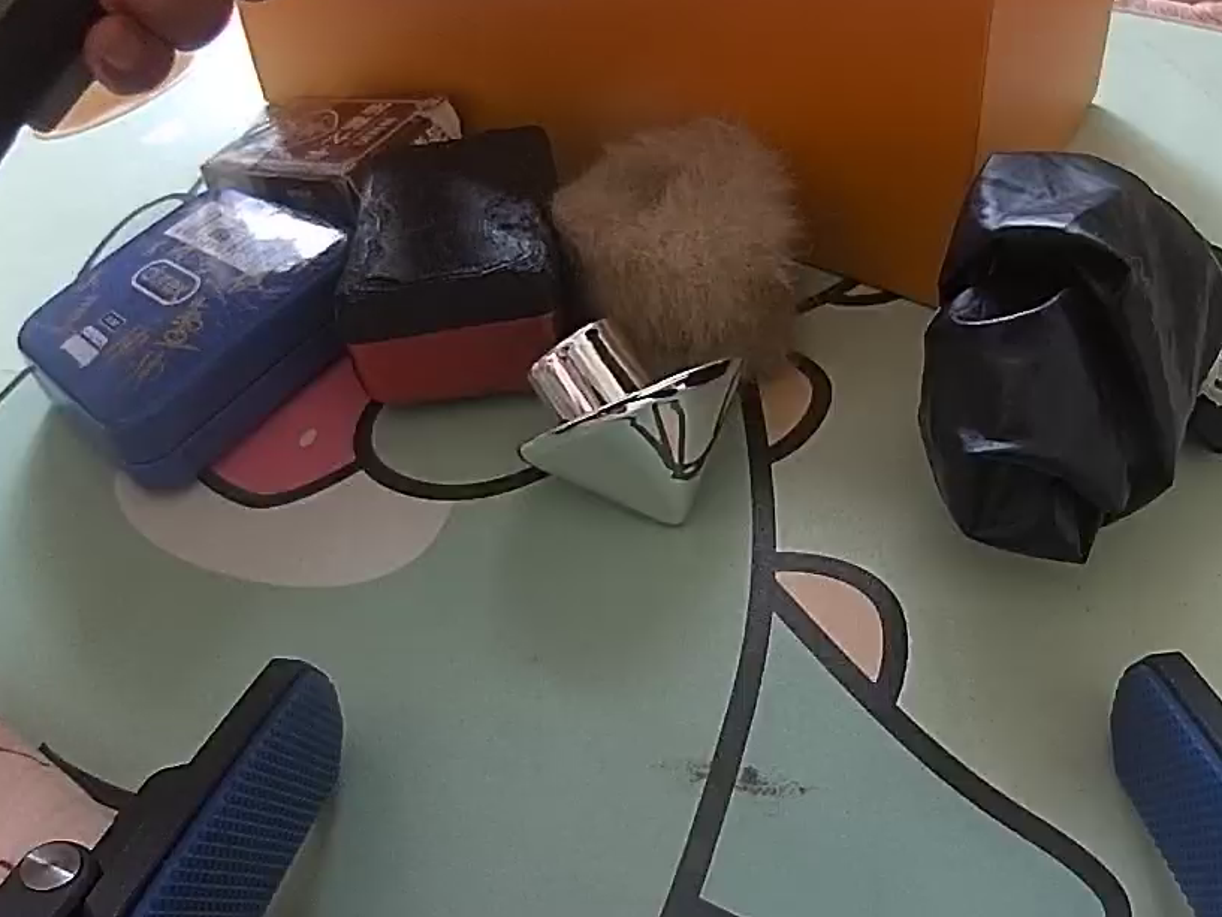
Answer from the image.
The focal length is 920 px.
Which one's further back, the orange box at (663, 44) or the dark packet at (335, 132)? the dark packet
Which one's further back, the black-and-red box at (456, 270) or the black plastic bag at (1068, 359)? the black-and-red box
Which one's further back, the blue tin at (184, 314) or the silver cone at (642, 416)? the blue tin
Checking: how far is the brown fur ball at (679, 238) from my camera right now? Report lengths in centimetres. 14.9 cm
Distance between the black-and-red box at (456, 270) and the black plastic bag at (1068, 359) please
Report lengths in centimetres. 9.6 cm
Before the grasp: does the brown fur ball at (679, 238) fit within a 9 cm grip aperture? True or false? true
